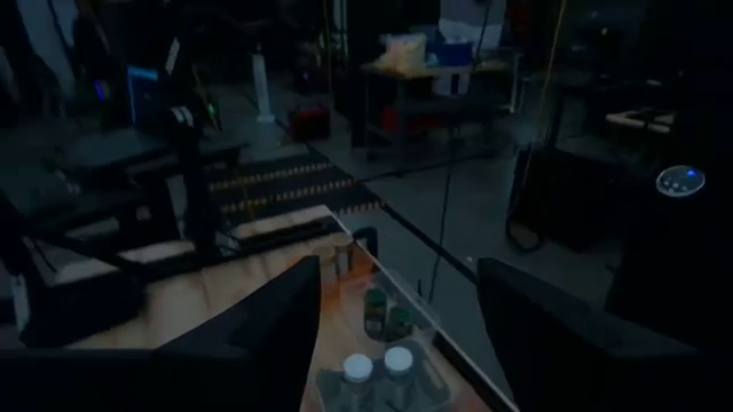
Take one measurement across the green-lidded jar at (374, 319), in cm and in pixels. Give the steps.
Real size ≈ 10.5 cm
Edges: (374, 338), (376, 288)
Size in the image = sqrt((376 - 374)^2 + (338 - 288)^2) = 50 px
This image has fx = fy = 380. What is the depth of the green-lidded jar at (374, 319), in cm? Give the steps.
Depth = focal length * real size / size in the image = 380 * 10.5 / 50 = 79.8 cm
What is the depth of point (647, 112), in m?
2.55
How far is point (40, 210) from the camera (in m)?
1.10
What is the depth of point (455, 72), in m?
3.40
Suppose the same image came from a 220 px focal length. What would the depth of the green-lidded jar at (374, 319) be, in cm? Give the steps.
Depth = focal length * real size / size in the image = 220 * 10.5 / 50 = 46.2 cm
